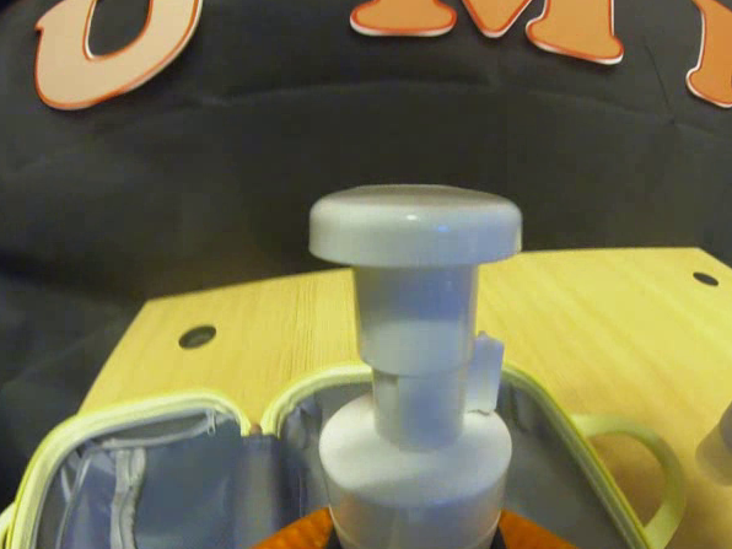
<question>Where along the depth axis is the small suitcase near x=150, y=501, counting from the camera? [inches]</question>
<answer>Roughly 9.8 inches.</answer>
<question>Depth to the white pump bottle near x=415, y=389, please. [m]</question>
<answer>0.076 meters from the camera.</answer>
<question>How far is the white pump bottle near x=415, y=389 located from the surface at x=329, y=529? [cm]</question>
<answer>It's about 7.8 centimeters.</answer>
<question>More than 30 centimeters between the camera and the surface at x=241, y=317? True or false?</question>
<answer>true</answer>
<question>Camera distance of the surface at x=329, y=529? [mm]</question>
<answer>104 millimeters, roughly.</answer>
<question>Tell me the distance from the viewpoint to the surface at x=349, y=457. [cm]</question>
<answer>8.3 centimeters or so.</answer>
